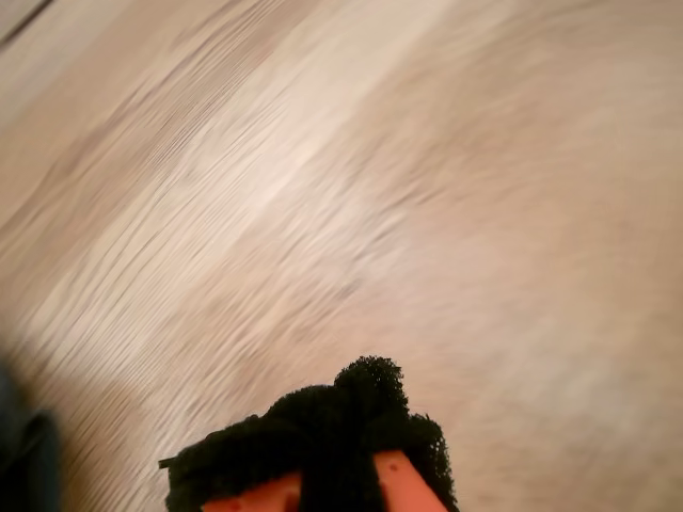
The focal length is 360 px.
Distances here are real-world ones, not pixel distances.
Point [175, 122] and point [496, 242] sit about 18.9 cm from each other.
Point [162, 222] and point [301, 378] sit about 11.4 cm from each other.
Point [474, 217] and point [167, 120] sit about 18.3 cm from each other.
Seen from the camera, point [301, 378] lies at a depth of 16.1 cm.
